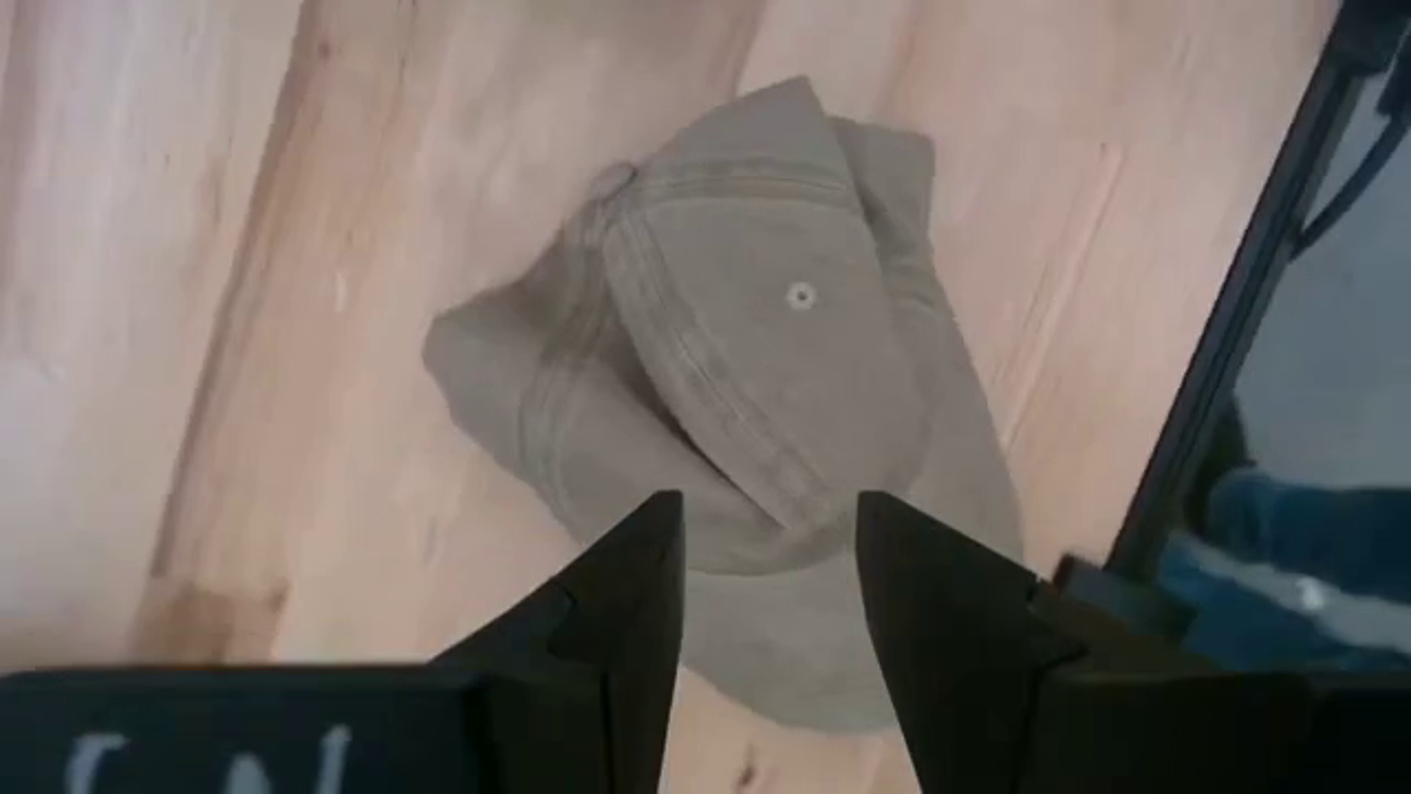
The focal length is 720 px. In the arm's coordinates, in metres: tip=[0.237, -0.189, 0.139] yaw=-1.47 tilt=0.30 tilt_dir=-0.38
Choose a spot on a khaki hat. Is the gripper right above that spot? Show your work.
Khaki hat: pixel (717, 356)
Going straight down, the gripper lands at: (701, 445)
Offset right in the image ≈ 0.005 m
Offset up in the image ≈ 0.025 m
Image right, in the arm's axes = (cos(yaw), sin(yaw)) = (cos(-1.47), sin(-1.47)) = (0.101, -0.995)
Image up, in the arm's axes = (-sin(yaw), cos(yaw)) = (0.995, 0.101)
Move = offset right × image right + offset up × image up = 0.005 × (0.101, -0.995) + 0.025 × (0.995, 0.101) = (0.025, -0.002) m
New position = tip + move = (0.237, -0.189) + (0.025, -0.002) = (0.262, -0.191) m
Length of the move = √(0.025² + (-0.002)²) = 0.025 m
Lined up (within 0.02 m)? 0.025 ≥ 0.02, so no
